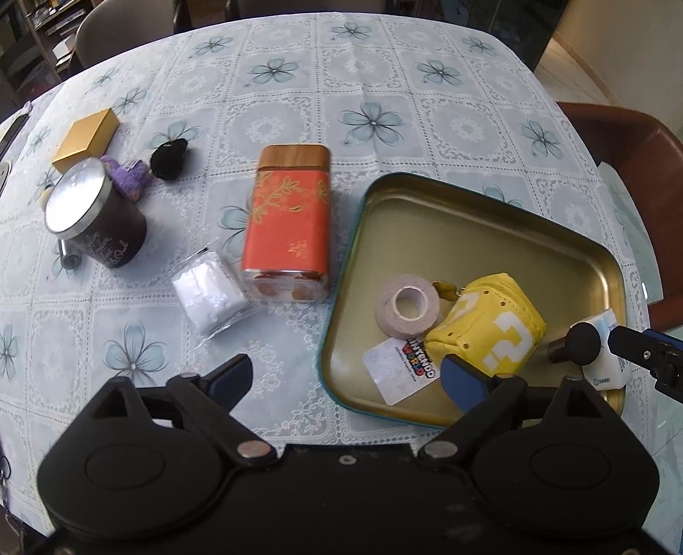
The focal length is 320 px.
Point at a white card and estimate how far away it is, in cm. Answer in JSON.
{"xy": [397, 367], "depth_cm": 24.8}
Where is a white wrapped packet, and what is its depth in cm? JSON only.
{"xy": [209, 293], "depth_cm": 23.6}
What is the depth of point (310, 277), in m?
0.215
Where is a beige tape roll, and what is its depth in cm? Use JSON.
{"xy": [408, 305], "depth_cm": 25.1}
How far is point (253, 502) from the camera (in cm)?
4.5
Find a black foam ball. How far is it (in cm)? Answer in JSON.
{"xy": [583, 337], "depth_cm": 21.8}
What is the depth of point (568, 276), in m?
0.285
